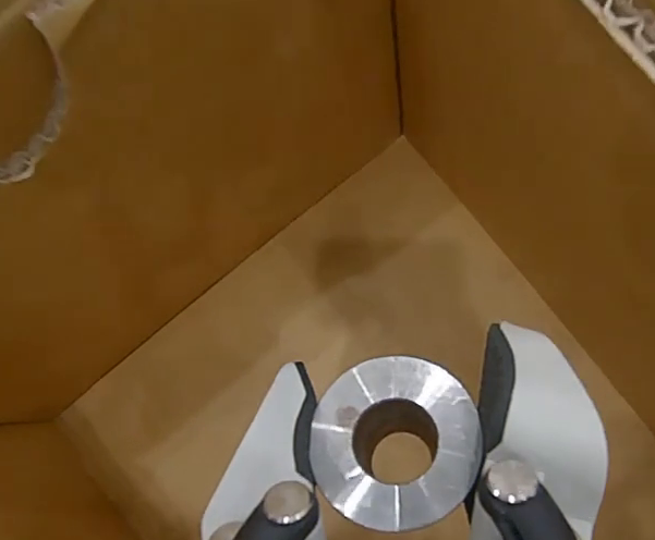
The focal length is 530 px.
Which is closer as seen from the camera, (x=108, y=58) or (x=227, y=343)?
(x=108, y=58)

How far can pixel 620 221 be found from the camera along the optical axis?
136mm

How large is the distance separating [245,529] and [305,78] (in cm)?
14.1

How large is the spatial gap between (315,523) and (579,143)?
0.364 feet

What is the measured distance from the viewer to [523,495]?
0.075 meters

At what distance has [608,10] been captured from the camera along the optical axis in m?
0.098

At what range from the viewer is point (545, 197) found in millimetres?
168

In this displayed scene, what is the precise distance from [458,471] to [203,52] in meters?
0.120

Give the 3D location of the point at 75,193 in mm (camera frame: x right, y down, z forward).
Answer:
(-69, -19, 158)

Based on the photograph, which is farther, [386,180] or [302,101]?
[386,180]

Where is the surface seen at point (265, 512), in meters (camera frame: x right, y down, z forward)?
(-0.011, 0.040, 0.084)

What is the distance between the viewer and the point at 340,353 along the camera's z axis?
0.807 ft

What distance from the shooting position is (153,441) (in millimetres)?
254

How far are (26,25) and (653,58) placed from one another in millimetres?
124

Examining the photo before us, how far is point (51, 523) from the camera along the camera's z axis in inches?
8.41

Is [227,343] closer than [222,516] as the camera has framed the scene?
No

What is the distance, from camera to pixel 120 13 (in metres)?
0.125
